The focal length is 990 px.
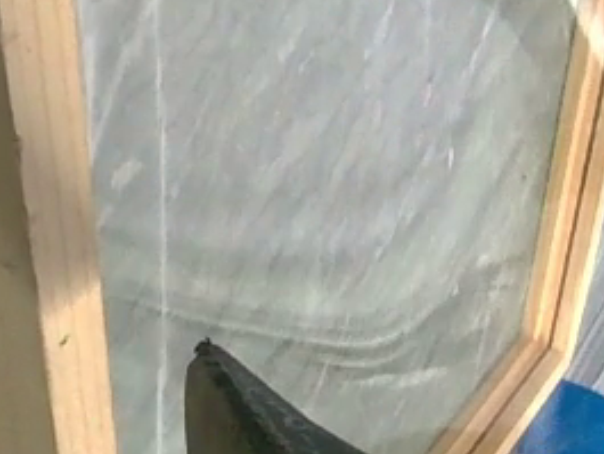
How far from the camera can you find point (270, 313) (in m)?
0.265

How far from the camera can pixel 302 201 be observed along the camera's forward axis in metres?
0.261

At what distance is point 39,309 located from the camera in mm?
147

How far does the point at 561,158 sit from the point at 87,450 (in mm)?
325

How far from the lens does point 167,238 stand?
0.690 ft

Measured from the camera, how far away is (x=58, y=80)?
0.136m

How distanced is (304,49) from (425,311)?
0.514 ft

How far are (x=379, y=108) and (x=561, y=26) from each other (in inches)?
5.93

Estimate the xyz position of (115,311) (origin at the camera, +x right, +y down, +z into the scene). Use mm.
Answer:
(-38, 17, 200)

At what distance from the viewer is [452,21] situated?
12.25 inches

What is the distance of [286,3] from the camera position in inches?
8.83

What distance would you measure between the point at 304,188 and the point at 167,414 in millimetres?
69

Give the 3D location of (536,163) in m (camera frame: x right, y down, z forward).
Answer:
(0.092, -0.026, 0.438)

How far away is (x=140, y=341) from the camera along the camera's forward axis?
21.3 centimetres

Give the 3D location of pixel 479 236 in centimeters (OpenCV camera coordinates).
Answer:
(6.4, 0.4, 40.0)

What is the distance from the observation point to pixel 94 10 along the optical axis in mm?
169

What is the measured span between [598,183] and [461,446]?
5.00 inches
